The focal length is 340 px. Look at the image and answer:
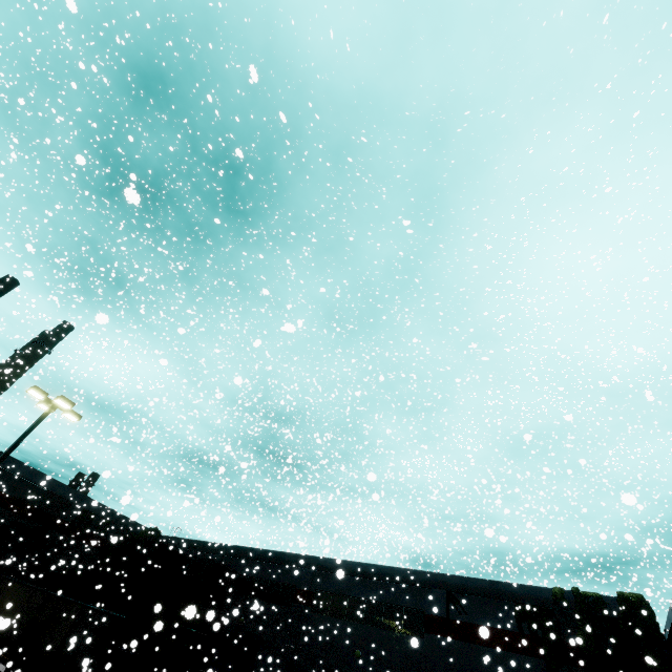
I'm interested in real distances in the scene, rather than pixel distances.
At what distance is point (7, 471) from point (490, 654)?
131ft

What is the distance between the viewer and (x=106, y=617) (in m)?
17.9

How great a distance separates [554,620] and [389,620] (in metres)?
10.5

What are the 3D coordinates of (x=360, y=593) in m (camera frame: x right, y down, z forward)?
(1.88, 19.64, 25.59)

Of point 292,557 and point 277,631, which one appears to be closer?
point 277,631

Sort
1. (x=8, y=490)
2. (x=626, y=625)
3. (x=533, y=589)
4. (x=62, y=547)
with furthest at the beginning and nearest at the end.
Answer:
(x=62, y=547)
(x=8, y=490)
(x=533, y=589)
(x=626, y=625)

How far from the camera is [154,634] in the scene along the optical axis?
19.4m

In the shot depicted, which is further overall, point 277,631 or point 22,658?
point 277,631

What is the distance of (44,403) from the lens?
15.9 metres

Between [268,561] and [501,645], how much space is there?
1948 centimetres

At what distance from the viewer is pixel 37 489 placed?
3108 centimetres

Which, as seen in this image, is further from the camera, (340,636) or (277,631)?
(277,631)

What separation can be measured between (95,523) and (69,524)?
7.57 ft

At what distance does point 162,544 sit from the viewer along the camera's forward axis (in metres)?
23.9

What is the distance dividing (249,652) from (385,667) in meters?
11.7

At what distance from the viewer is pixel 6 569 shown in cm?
2841

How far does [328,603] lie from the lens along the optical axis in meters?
26.3

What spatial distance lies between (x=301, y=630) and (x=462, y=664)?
11881 millimetres

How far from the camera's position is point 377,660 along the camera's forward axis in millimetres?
22297

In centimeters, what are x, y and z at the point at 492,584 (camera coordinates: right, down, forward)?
(1035, 1637, 2216)

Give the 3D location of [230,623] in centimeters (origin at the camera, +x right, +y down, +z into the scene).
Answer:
(-899, 2448, 2864)

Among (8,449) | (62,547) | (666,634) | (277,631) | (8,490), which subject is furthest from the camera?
(666,634)

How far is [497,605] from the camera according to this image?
70.5 ft
